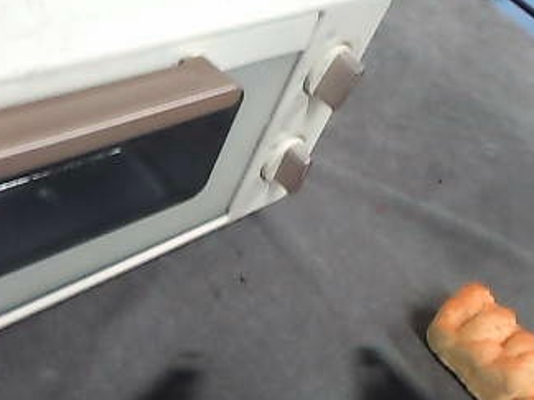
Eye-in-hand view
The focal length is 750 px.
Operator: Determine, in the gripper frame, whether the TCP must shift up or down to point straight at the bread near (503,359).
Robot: down
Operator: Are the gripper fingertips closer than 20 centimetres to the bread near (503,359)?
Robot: no
